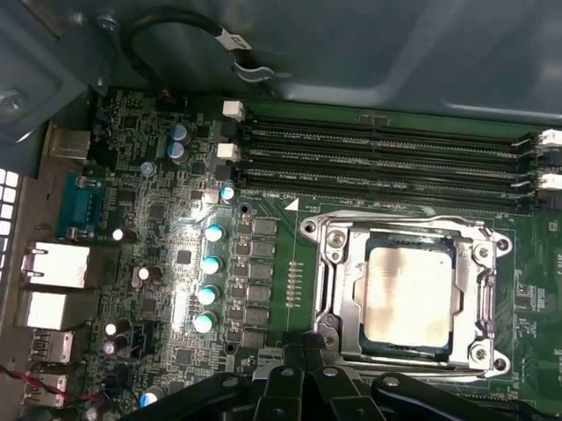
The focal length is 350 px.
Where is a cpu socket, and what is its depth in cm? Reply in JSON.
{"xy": [407, 284], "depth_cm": 16.1}
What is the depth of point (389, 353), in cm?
16.1
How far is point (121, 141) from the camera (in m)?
0.176
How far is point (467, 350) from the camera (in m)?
0.159
